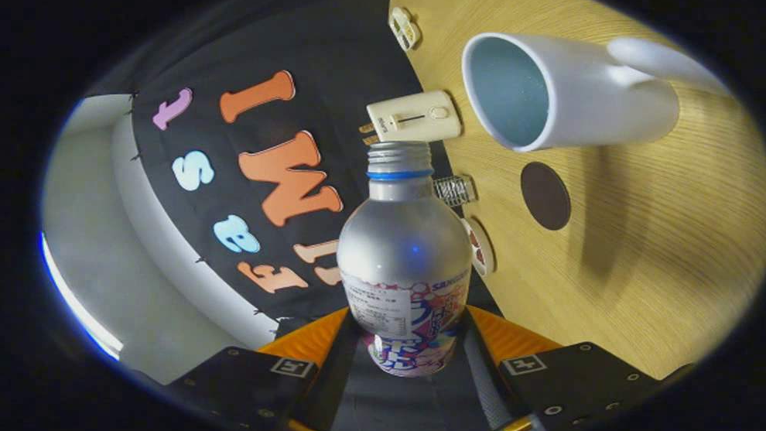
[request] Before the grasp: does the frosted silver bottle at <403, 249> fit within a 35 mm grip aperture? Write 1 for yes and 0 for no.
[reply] 0
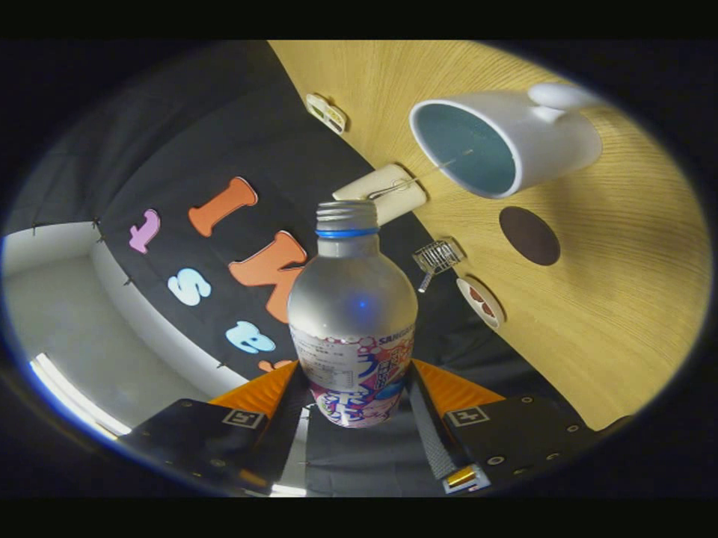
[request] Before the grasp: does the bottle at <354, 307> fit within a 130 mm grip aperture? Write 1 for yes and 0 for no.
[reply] 1
